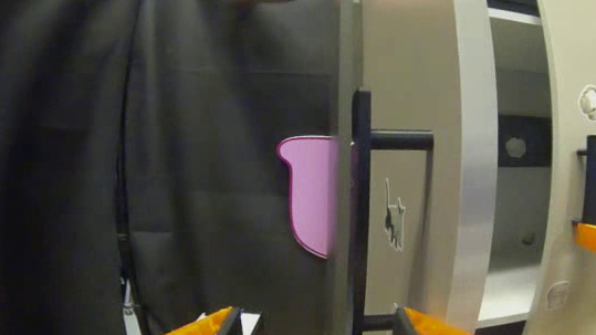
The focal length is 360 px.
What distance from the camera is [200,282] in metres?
0.712

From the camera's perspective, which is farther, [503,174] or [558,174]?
[503,174]

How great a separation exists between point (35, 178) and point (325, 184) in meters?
0.536

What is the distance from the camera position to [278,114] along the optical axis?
69.8 centimetres

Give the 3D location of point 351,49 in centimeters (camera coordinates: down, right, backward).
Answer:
(-14.0, 5.4, -34.7)

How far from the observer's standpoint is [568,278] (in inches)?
13.65

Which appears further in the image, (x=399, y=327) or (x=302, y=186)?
(x=302, y=186)

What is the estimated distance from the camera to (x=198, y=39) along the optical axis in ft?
2.243

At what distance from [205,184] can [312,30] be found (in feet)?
1.385

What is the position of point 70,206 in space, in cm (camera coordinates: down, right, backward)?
(7.9, -40.1, -52.5)

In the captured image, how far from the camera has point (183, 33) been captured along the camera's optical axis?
678 mm

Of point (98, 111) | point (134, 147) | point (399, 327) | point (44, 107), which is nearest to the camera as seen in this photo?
point (399, 327)

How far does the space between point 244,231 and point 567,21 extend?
0.712 metres

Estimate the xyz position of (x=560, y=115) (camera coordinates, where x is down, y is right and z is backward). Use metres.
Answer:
(-0.071, 0.321, -0.344)

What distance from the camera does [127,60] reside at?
2.017 ft

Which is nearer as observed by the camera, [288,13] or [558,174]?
[558,174]

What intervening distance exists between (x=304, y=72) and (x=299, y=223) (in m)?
0.348

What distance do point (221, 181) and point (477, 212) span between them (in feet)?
2.058

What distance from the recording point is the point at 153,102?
25.75 inches

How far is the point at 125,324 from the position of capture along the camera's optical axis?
2.097 feet

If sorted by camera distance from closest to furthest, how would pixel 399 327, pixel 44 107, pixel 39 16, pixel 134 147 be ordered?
pixel 399 327
pixel 39 16
pixel 44 107
pixel 134 147

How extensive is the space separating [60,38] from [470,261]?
2.083 feet

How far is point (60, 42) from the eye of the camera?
0.454 m
